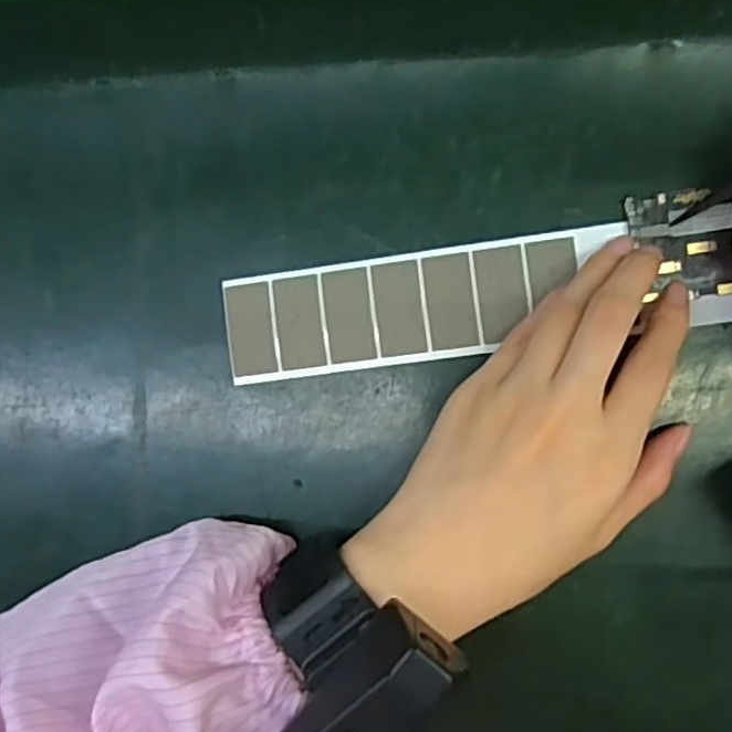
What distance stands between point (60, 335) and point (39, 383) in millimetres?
24

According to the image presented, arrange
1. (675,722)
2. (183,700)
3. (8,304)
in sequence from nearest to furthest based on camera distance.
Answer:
1. (183,700)
2. (675,722)
3. (8,304)

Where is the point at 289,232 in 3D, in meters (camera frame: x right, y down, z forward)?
(-0.034, -0.059, 0.329)

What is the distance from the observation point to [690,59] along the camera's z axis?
31.1 centimetres

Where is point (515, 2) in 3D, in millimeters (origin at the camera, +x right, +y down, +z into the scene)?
(62, -152, 317)

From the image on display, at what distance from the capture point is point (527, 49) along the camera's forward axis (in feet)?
1.045

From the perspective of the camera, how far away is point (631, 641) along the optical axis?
1.020ft

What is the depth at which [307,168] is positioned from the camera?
328mm

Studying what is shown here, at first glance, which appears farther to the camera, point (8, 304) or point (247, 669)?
point (8, 304)

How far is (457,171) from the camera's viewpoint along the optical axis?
12.65 inches

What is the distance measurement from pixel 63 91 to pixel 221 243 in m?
0.102

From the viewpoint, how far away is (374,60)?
322 millimetres

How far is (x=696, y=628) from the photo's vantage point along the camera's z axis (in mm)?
309

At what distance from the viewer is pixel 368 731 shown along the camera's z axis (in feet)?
0.746

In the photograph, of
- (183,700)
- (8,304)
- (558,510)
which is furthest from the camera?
(8,304)

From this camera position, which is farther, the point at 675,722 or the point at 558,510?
the point at 675,722

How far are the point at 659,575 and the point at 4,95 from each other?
14.08 inches

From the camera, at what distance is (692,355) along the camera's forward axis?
311mm

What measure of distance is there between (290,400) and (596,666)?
0.552 feet

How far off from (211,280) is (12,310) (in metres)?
0.096

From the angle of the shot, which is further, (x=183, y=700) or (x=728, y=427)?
(x=728, y=427)

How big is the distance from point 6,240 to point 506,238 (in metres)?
0.228

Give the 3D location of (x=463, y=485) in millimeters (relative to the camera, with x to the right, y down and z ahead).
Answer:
(35, 44, 275)
